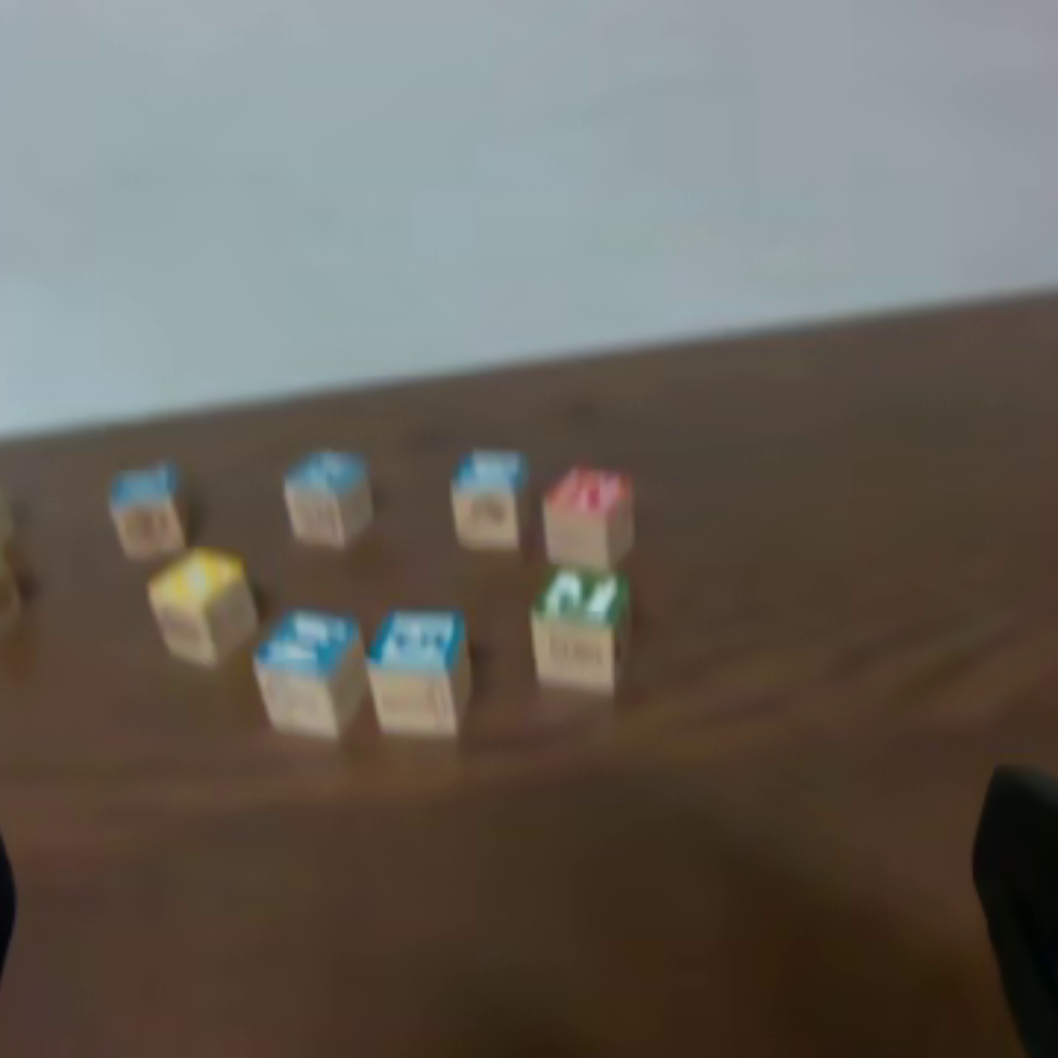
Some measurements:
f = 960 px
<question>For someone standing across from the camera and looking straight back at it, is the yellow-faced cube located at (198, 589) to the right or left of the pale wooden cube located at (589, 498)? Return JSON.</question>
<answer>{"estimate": "right"}</answer>
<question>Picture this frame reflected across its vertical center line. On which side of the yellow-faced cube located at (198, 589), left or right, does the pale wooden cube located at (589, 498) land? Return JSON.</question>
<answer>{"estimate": "left"}</answer>
